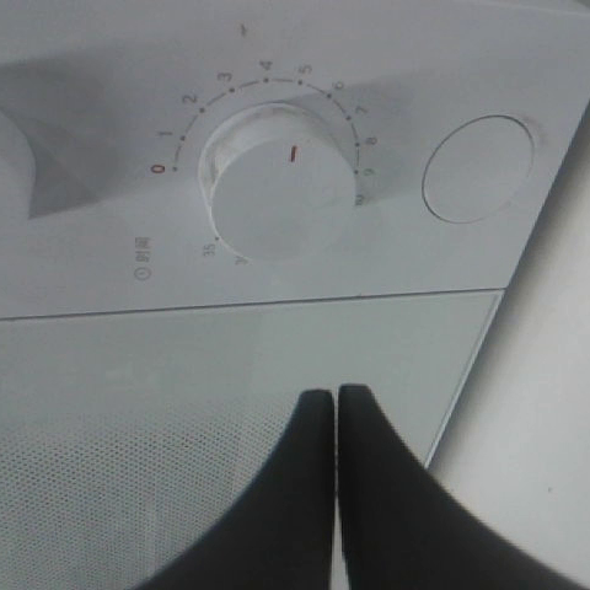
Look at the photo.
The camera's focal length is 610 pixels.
[request] Can you confirm whether the round button is narrower than 79 millimetres?
a) Yes
b) No
[reply] a) Yes
[request] In the picture, is the round button further left or further right than the timer knob?
a) left
b) right
[reply] b) right
